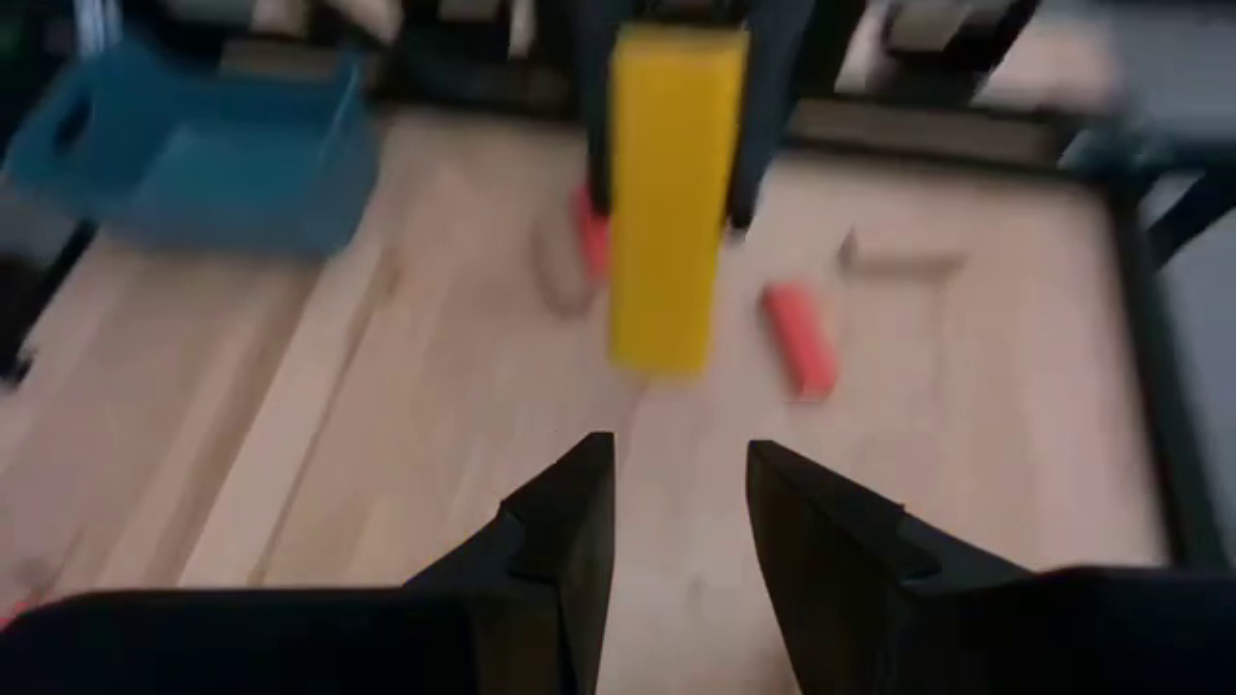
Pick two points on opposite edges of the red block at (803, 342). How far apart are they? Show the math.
Real size: about 8.0 cm
Endpoints: (781, 282), (824, 396)
Apparent size = sqrt((824 - 781)^2 + (396 - 282)^2) = 122 px
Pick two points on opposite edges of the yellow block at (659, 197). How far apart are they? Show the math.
Real size: about 2.4 cm
Endpoints: (612, 193), (724, 204)
Apparent size = sqrt((724 - 612)^2 + (204 - 193)^2) = 113 px
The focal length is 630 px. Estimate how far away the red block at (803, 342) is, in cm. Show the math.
Distance from the camera = focal length * real size / apparent size = 630 * 8.0 / 122 = 41.3 cm
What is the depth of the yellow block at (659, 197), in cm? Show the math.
Distance from the camera = focal length * real size / apparent size = 630 * 2.4 / 113 = 13.4 cm
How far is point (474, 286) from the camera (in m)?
0.431
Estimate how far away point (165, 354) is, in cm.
41.4
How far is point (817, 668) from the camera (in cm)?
8.0
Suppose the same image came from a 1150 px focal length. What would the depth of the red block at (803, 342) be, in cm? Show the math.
Distance from the camera = focal length * real size / apparent size = 1150 * 8.0 / 122 = 75.4 cm
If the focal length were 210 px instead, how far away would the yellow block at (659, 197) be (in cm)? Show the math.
Distance from the camera = focal length * real size / apparent size = 210 * 2.4 / 113 = 4.5 cm
